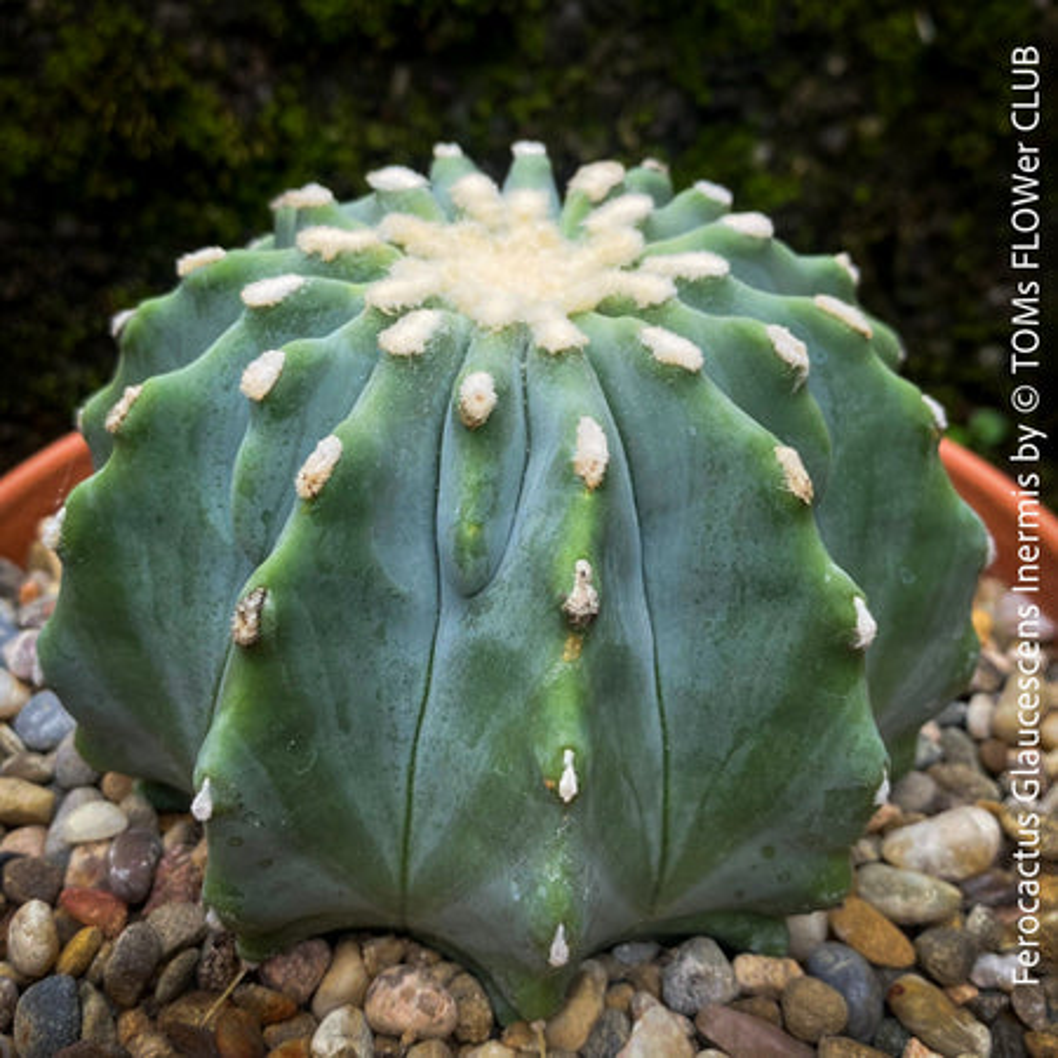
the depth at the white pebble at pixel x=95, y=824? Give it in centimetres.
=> 34.8 centimetres.
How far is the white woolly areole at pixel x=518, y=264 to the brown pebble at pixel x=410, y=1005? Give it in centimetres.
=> 11.6 centimetres.
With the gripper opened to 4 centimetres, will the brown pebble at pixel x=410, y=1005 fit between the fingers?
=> Yes.
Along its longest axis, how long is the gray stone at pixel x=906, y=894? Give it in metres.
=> 0.018 metres.
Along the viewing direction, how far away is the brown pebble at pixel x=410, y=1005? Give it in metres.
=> 0.317 metres.
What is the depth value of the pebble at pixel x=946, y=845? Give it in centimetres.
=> 35.5 centimetres.
